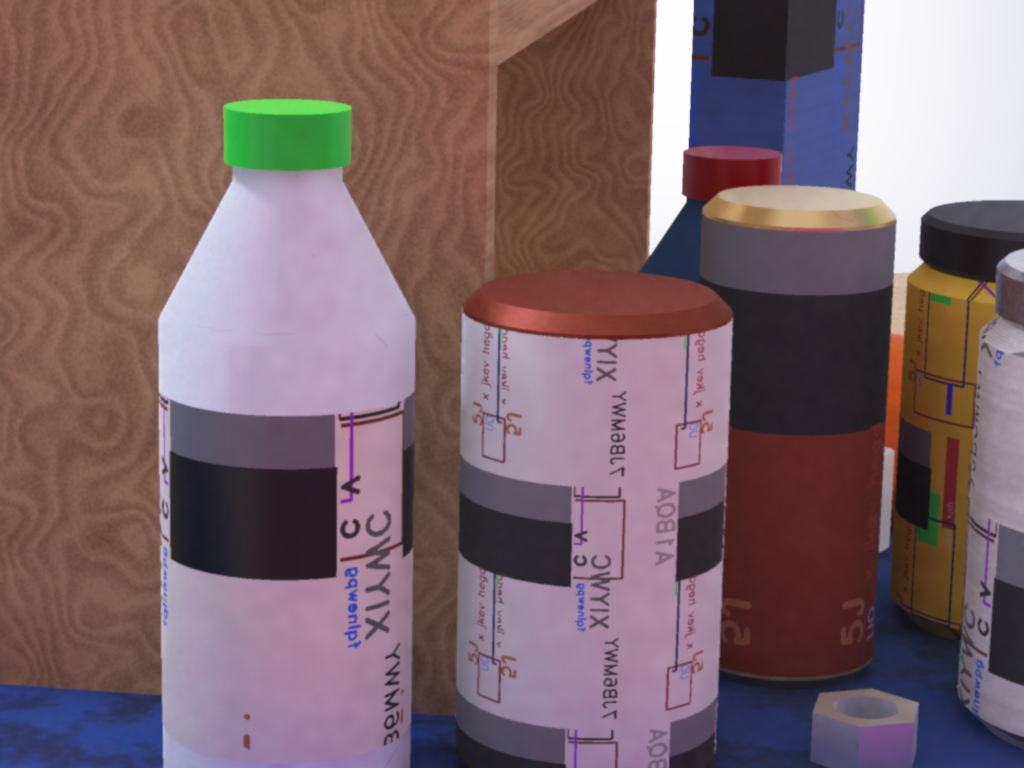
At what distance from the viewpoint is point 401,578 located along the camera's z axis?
2.015 feet

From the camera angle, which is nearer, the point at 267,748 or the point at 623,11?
the point at 267,748

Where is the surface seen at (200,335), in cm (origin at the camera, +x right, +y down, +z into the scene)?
(-7.2, -1.1, 58.8)

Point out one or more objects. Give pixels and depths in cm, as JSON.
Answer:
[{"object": "bottle", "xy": [286, 466], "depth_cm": 58.9}]

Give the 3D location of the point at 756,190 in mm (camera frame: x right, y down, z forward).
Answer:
(68, -54, 710)

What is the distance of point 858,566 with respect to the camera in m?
0.703

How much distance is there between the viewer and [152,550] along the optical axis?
0.683 metres

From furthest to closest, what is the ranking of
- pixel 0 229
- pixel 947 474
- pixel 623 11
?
1. pixel 623 11
2. pixel 947 474
3. pixel 0 229

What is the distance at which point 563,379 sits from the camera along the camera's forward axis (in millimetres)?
595

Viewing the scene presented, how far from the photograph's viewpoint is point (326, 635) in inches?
23.62

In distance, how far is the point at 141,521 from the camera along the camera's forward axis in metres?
0.682

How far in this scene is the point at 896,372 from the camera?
849 millimetres

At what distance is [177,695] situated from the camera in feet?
2.016

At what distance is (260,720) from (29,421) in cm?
12.5

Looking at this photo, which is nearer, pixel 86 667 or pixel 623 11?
pixel 86 667

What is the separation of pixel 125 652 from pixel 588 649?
0.486ft

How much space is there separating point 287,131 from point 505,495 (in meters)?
0.101

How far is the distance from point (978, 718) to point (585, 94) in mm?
488
